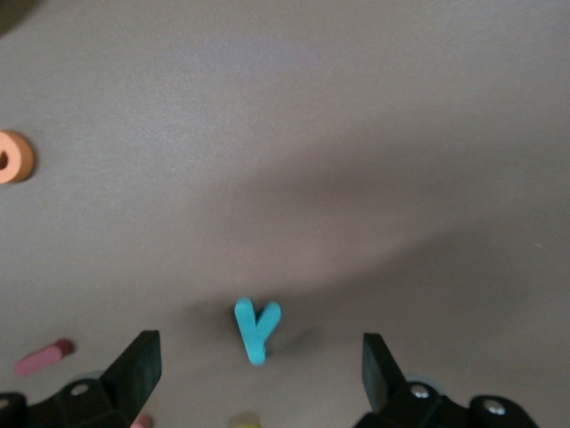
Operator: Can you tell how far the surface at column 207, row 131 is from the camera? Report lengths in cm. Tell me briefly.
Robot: About 17.0 cm.
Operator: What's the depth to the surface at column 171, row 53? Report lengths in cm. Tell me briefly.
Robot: Approximately 16.4 cm.
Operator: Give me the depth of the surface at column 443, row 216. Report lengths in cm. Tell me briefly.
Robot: Close to 17.6 cm.
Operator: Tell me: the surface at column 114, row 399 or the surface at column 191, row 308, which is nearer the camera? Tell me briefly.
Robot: I'd say the surface at column 114, row 399.
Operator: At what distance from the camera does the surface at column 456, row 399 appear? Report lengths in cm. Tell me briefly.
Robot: 19.4 cm.
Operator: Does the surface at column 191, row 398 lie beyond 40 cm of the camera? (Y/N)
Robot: N
